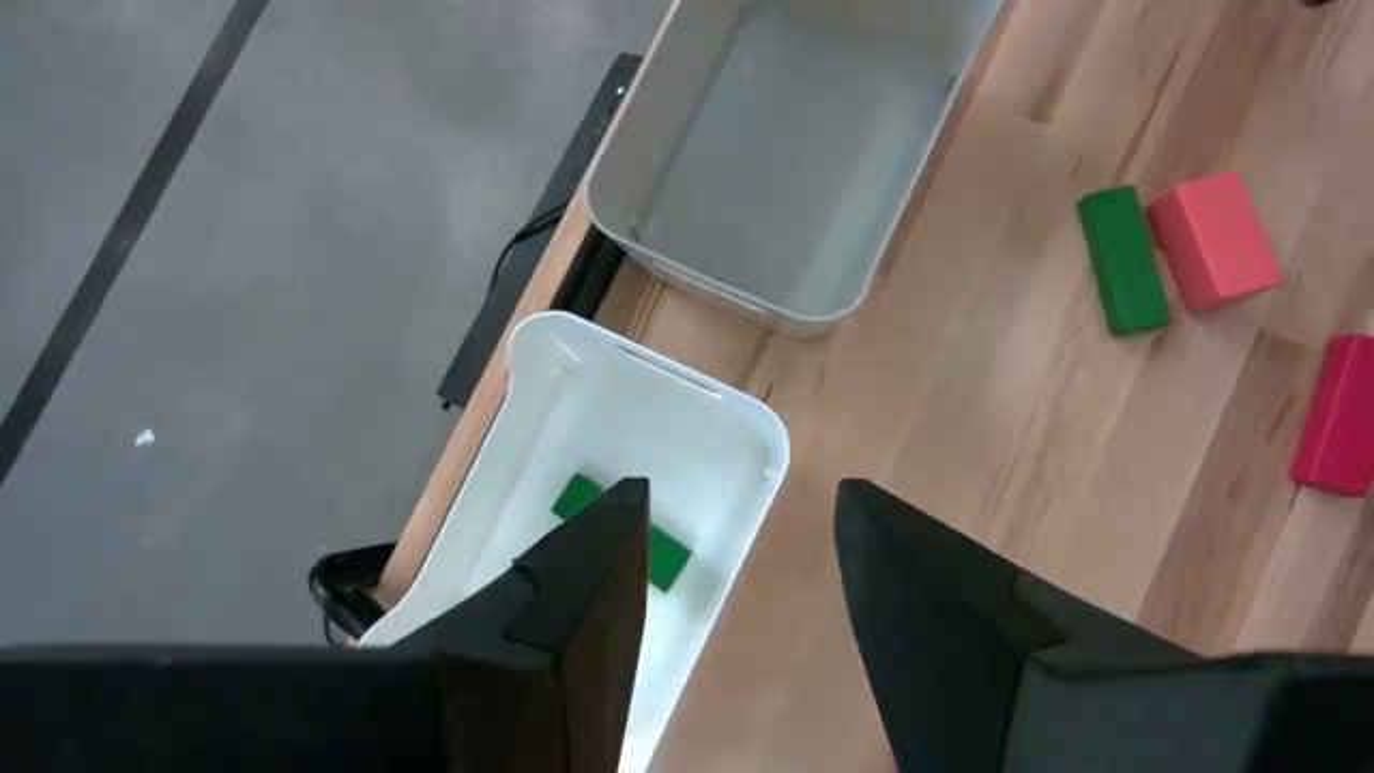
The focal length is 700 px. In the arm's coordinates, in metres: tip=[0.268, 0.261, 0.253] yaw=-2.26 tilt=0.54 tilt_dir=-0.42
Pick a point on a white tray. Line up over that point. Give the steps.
White tray: at (698, 439)
Where the gripper would land: (792, 512)
Error right in the image ≈ -0.049 m
Error up in the image ≈ 0.039 m
Image right, in the arm's axes = (cos(yaw), sin(yaw)) = (cos(-2.26), sin(-2.26)) = (-0.636, -0.772)
Image up, in the arm's axes = (-sin(yaw), cos(yaw)) = (0.772, -0.636)
Move = error right × image right + error up × image up = -0.049 × (-0.636, -0.772) + 0.039 × (0.772, -0.636) = (0.061, 0.013) m
Goal = tip + move = (0.268, 0.261) + (0.061, 0.013) = (0.329, 0.274) m
Length of the move = √(0.061² + 0.013²) = 0.062 m
Lined up before the move (within 0.02 m)? 0.062 ≥ 0.02, so no
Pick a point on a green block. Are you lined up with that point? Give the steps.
Green block: at (670, 561)
Where the gripper would land: (792, 512)
Error right in the image ≈ -0.062 m
Error up in the image ≈ -0.025 m
Image right, in the arm's axes = (cos(yaw), sin(yaw)) = (cos(-2.26), sin(-2.26)) = (-0.636, -0.772)
Image up, in the arm's axes = (-sin(yaw), cos(yaw)) = (0.772, -0.636)
Move = error right × image right + error up × image up = -0.062 × (-0.636, -0.772) + (-0.025) × (0.772, -0.636) = (0.020, 0.064) m
Goal = tip + move = (0.268, 0.261) + (0.020, 0.064) = (0.288, 0.325) m
Length of the move = √(0.020² + 0.064²) = 0.067 m
Lined up (within 0.02 m)? 0.067 ≥ 0.02, so no
